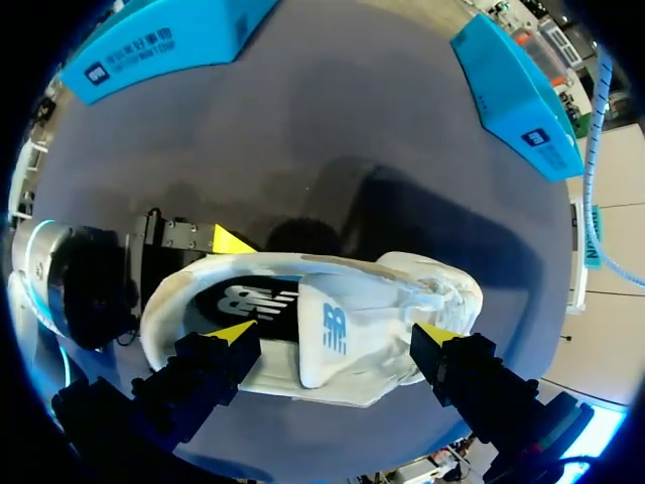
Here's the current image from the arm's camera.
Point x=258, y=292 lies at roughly 14 centimetres from the camera.
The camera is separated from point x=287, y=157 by 19 centimetres.
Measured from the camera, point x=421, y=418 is 23 centimetres away.
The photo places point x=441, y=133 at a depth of 24 centimetres.
